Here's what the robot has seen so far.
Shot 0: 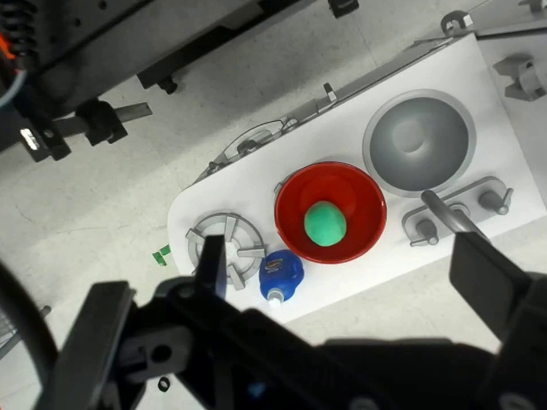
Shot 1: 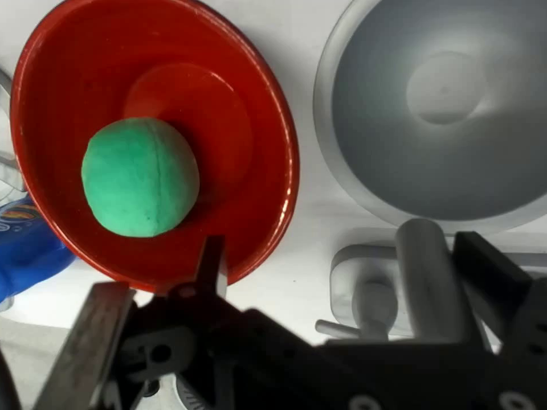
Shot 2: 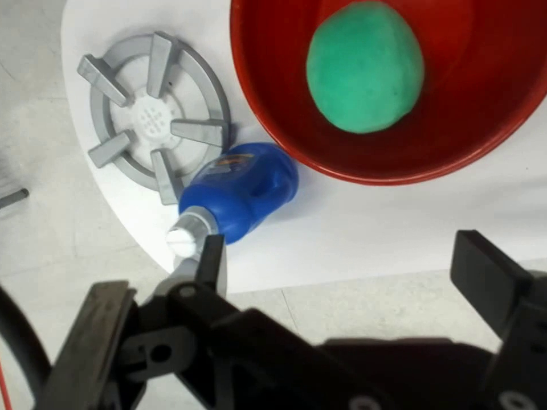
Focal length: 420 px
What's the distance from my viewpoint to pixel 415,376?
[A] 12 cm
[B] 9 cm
B
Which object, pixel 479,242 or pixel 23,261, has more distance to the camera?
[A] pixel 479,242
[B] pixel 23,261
B
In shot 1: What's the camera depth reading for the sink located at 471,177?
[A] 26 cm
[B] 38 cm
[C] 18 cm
A
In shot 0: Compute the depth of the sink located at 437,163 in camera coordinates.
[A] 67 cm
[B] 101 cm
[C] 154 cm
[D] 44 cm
A
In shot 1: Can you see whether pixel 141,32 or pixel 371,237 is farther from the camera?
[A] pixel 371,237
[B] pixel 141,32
A
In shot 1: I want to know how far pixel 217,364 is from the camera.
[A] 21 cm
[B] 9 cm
B
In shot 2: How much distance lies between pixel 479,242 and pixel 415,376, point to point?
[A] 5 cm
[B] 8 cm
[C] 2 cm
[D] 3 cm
B
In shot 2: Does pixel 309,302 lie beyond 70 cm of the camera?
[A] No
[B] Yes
B
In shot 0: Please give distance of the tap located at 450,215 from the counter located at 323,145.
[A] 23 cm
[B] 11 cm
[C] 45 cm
A
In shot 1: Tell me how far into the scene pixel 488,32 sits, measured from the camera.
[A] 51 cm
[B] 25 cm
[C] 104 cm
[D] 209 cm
B
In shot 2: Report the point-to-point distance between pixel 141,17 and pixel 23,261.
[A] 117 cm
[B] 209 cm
A
